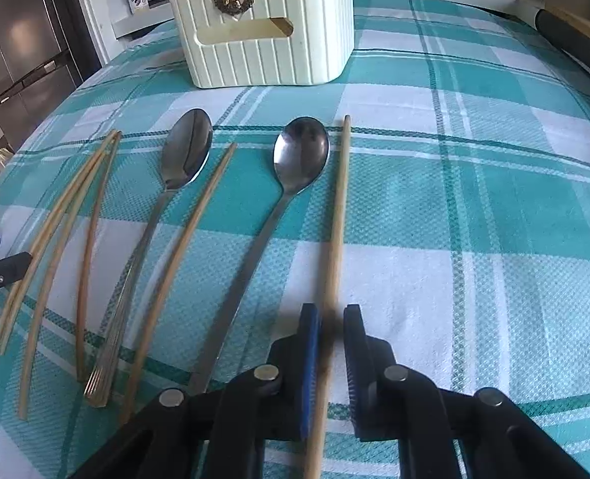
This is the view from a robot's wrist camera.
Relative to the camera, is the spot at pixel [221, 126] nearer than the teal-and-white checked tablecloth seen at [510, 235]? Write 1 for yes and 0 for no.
0
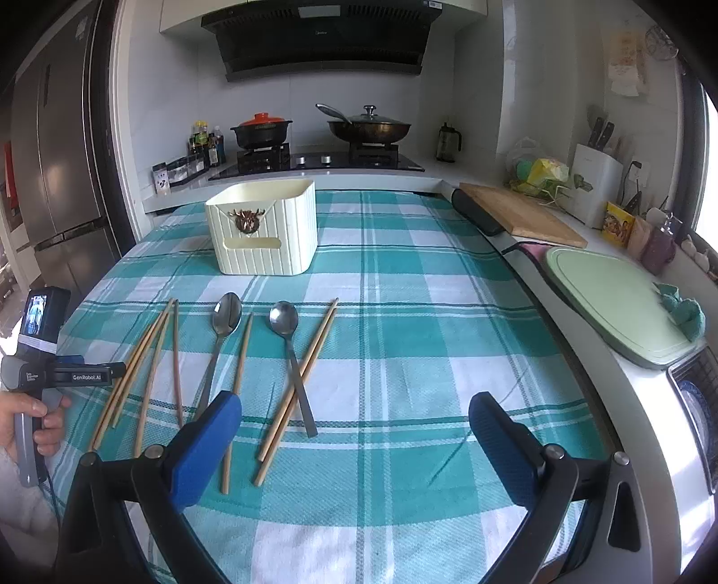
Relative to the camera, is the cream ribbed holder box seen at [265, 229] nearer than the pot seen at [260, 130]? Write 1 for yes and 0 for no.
1
